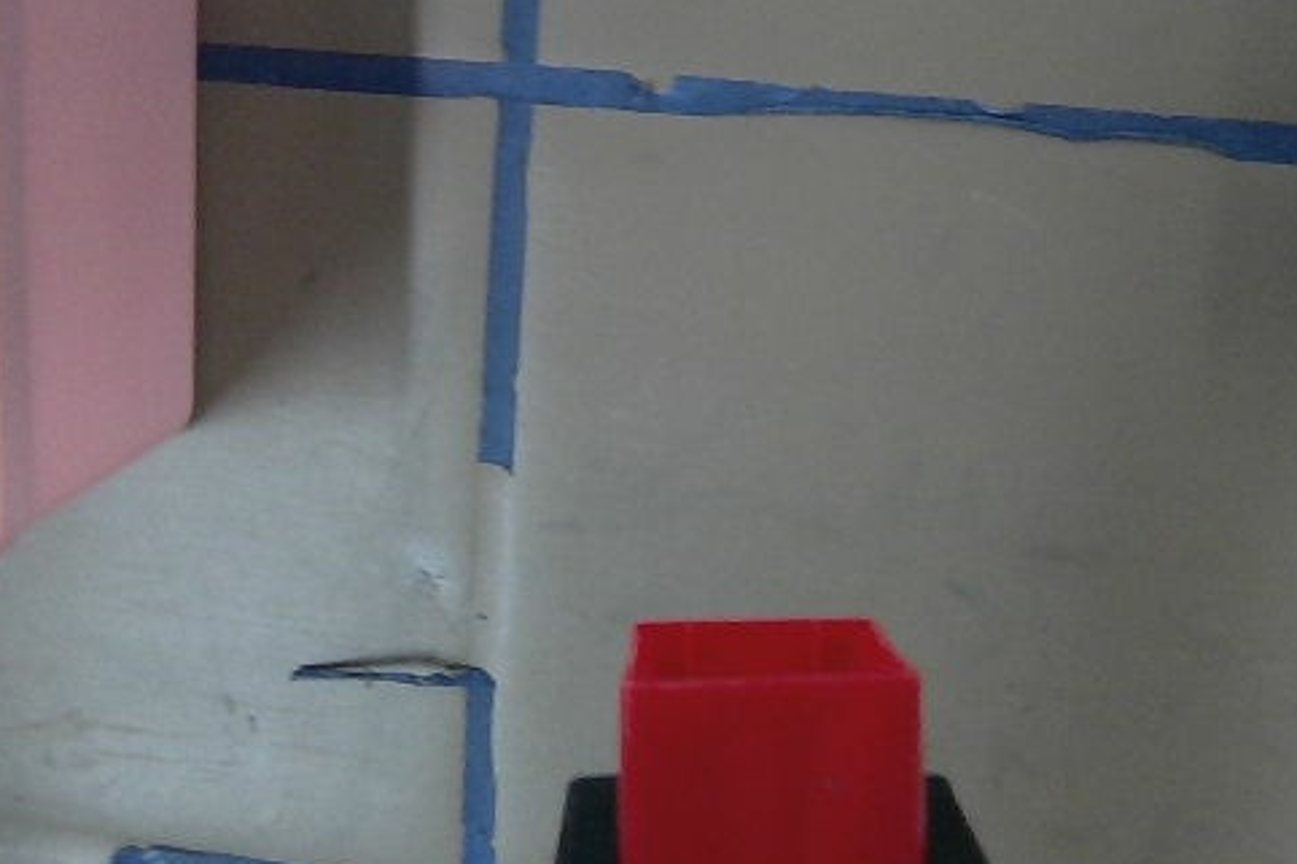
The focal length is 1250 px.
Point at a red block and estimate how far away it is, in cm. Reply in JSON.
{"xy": [770, 784], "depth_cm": 13.0}
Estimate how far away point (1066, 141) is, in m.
0.32
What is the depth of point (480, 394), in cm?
34.7
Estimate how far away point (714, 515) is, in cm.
34.6
